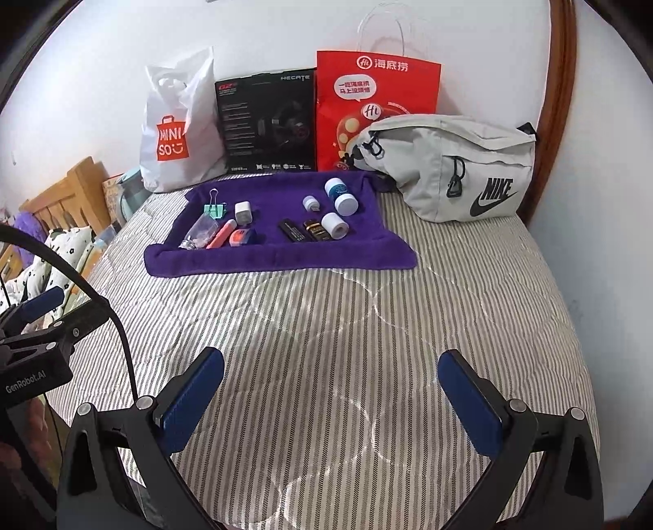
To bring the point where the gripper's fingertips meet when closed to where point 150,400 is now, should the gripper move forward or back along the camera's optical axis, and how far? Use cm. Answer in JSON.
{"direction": "back", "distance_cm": 6.6}

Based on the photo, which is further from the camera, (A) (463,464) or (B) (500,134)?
(B) (500,134)

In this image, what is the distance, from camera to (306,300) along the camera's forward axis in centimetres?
30.3

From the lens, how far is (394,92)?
0.35 m

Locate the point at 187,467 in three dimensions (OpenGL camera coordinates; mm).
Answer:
(-143, -188, -163)

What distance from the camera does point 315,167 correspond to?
509 mm

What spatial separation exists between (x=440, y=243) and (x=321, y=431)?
322 millimetres

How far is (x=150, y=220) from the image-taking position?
43.3cm

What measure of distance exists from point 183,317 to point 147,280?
118mm

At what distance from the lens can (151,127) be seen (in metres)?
0.38

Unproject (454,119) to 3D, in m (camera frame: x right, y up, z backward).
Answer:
(0.203, 0.261, -0.317)

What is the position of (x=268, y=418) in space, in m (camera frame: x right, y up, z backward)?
(-0.061, -0.136, -0.208)

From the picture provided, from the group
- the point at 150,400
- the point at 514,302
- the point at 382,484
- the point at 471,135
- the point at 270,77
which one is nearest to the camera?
the point at 150,400

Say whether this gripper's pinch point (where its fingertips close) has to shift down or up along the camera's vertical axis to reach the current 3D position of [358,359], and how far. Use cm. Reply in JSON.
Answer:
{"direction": "down", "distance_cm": 4.9}

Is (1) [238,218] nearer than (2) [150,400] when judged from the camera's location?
No

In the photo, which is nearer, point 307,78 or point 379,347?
point 379,347

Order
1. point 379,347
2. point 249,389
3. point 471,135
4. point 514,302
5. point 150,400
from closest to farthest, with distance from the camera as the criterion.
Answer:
point 150,400
point 249,389
point 379,347
point 514,302
point 471,135

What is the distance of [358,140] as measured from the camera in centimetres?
41.0

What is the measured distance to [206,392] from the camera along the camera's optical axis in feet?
0.29

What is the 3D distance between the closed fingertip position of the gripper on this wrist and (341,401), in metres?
0.12

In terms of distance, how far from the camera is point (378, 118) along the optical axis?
39.1cm

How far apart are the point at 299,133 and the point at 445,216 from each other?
0.33 m

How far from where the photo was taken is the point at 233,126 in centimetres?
43.8

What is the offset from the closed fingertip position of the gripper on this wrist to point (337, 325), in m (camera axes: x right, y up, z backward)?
(0.006, -0.018, -0.151)

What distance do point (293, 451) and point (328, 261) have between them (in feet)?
0.75

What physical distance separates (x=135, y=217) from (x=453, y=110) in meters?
0.78

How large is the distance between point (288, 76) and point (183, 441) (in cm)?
52.6
